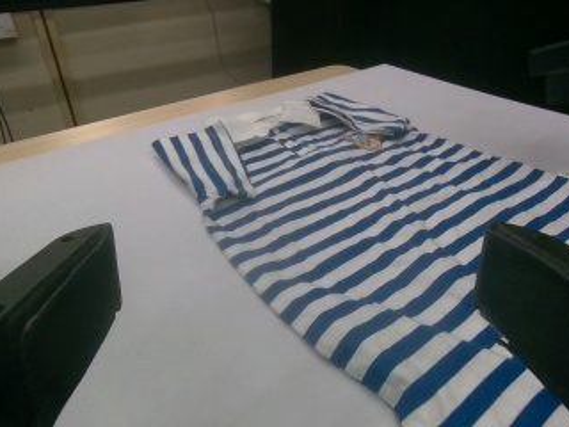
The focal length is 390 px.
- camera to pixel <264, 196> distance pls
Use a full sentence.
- From the lens, pixel <264, 196> is about 32.3 centimeters away.
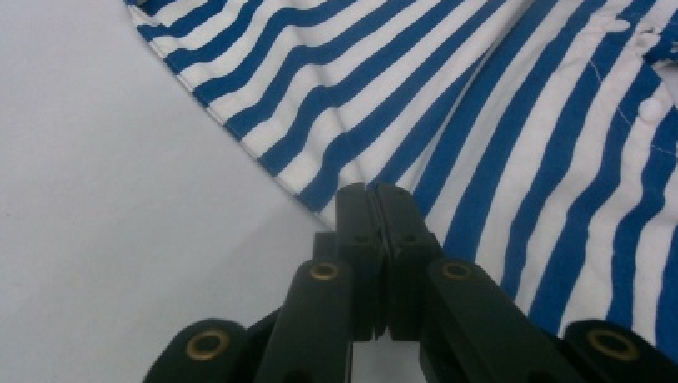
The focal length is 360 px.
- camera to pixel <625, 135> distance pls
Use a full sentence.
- From the lens, pixel <625, 135> is about 16.8 centimeters away.
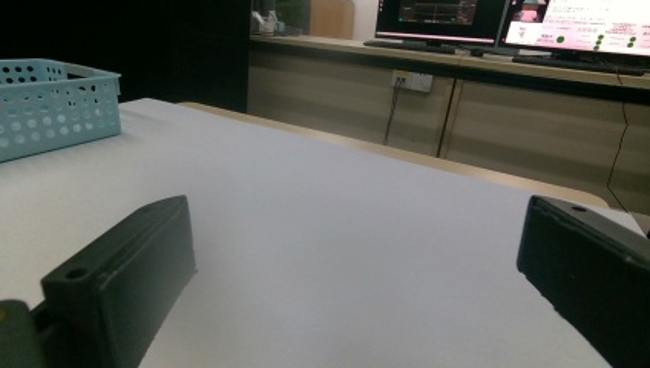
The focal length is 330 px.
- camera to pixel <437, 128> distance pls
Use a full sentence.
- From the lens, pixel <437, 128> is about 146.2 centimeters away.
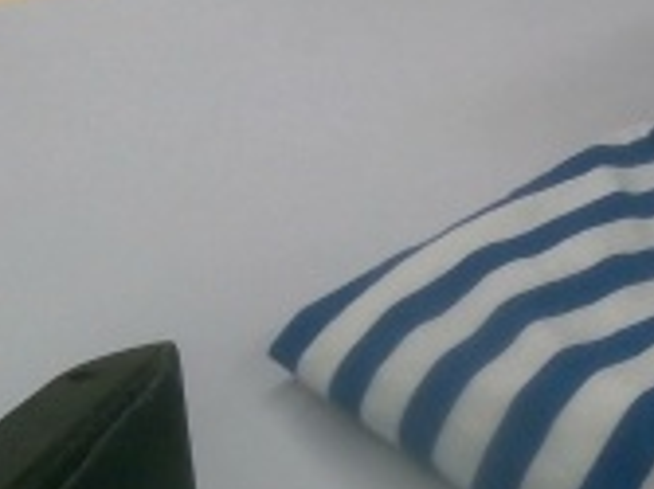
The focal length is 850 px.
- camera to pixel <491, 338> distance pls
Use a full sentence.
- From the lens, pixel <491, 338> is about 16.4 centimeters away.
